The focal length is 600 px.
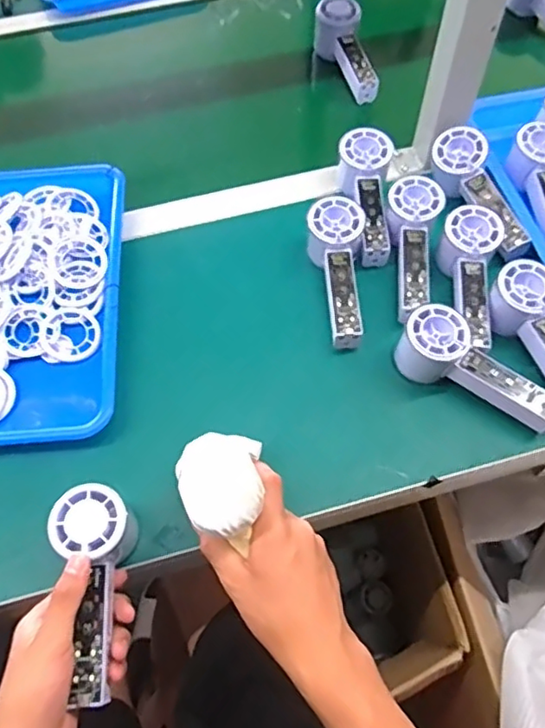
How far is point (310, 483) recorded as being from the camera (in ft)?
1.844

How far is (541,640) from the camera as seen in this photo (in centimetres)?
77.0

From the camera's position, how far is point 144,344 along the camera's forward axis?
1.950 ft

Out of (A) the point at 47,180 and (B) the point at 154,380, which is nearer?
(B) the point at 154,380

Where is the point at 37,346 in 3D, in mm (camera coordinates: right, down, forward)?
(-232, -17, 587)

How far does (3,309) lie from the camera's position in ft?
1.956

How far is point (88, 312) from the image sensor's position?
2.001 feet

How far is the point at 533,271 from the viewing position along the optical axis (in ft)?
1.868

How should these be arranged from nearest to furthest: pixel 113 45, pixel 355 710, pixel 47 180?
pixel 355 710
pixel 47 180
pixel 113 45

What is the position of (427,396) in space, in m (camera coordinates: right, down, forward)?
(0.149, 0.031, 0.577)

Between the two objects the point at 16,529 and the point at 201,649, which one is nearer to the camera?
the point at 16,529

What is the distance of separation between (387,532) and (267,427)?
671 millimetres

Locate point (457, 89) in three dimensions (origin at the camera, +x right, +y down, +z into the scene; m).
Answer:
(0.192, -0.286, 0.627)

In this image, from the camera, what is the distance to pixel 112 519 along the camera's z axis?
17.77 inches

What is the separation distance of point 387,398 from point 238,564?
0.228 m

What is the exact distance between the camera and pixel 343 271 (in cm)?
59.6

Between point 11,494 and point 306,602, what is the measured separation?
11.21 inches

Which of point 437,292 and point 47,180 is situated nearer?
point 437,292

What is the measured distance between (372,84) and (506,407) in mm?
468

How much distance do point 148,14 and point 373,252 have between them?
0.635 meters

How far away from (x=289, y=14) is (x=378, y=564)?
1.025 m

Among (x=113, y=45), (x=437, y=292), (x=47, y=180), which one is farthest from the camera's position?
(x=113, y=45)

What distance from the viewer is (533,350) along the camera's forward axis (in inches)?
22.11
